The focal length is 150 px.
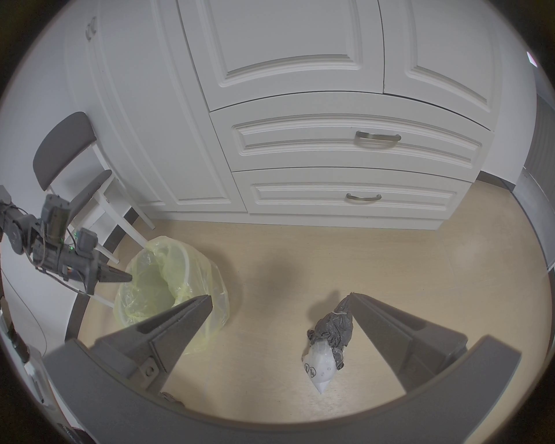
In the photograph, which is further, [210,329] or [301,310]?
[301,310]

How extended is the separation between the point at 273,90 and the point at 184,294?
0.438m

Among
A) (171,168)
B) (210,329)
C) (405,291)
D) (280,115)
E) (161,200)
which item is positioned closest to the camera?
(210,329)

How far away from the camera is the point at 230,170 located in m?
0.432

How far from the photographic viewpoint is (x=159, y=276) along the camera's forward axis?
0.322 m

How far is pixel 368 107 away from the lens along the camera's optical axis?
0.236 meters

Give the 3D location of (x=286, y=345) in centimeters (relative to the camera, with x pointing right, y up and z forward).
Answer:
(2.4, -32.7, 33.0)

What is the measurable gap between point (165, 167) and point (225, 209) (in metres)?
0.286

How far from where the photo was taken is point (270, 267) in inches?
19.61

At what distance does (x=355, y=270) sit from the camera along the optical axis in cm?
43.7

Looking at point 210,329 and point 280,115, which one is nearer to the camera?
point 210,329

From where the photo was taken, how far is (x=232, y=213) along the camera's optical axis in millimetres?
610

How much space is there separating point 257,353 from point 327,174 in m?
0.523

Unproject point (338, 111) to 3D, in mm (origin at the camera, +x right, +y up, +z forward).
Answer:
(129, 235, 259)

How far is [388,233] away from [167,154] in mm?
851

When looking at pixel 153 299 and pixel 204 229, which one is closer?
pixel 153 299

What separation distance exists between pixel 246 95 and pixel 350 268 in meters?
0.557

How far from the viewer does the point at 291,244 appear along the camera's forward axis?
1.793ft

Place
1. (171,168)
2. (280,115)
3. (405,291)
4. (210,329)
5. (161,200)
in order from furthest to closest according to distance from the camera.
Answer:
(161,200) → (171,168) → (405,291) → (280,115) → (210,329)

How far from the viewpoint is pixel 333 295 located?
1.309ft

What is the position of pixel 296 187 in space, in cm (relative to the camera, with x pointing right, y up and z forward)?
(5.8, 10.4, 44.3)

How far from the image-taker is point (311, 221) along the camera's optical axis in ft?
1.845

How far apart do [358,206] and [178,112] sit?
604 millimetres
